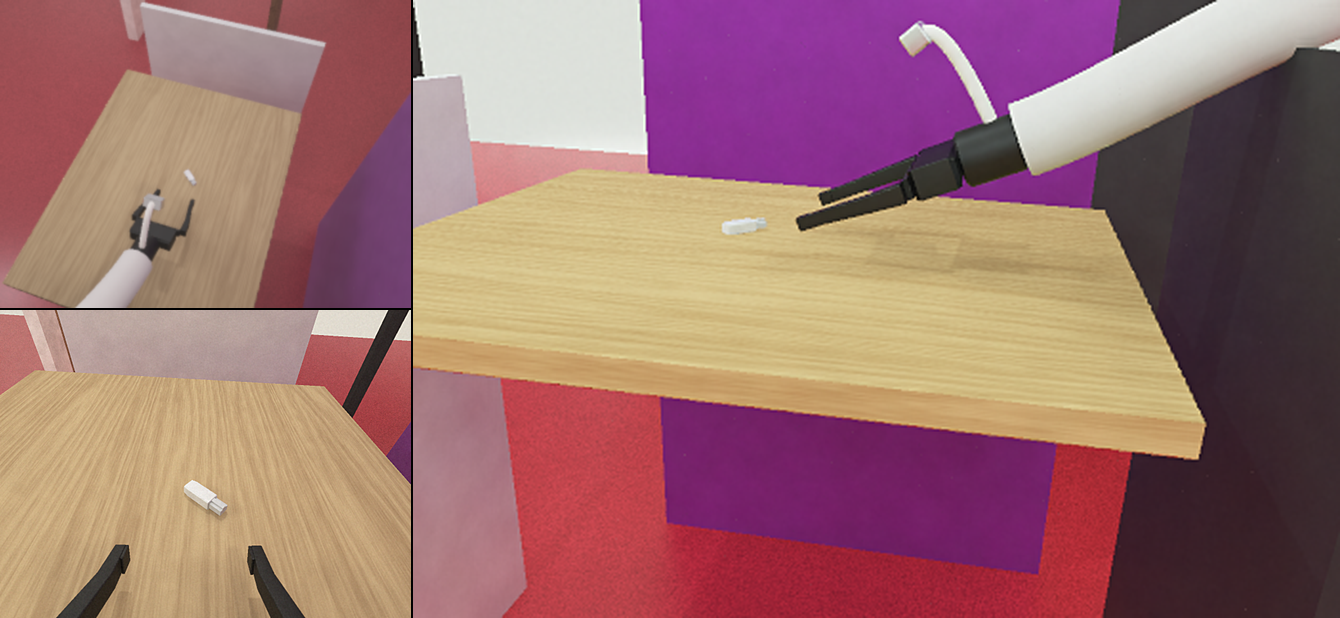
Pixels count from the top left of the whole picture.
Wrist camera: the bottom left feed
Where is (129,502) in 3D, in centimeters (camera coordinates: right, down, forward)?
(-8.0, 4.1, 25.4)

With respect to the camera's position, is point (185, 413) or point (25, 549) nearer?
point (25, 549)

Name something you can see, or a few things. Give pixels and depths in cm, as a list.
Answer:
- plug (204, 497): 24.9 cm

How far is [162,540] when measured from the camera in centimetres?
22.4

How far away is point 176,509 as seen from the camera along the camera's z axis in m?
0.25

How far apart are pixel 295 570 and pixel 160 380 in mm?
422

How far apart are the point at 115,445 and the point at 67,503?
103mm

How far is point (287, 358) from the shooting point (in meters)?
0.66

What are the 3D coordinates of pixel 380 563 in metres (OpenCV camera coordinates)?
(0.159, 0.090, 0.220)

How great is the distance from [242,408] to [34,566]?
13.95 inches

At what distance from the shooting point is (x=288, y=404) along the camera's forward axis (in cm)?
44.5

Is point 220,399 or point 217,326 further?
point 217,326

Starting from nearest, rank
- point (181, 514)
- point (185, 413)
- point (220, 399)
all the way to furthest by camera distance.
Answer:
point (181, 514)
point (185, 413)
point (220, 399)

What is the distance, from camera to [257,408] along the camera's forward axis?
0.43 meters

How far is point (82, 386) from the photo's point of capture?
452 mm

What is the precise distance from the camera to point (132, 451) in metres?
0.32

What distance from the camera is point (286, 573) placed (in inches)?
8.18

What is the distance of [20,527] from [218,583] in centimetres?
18.9
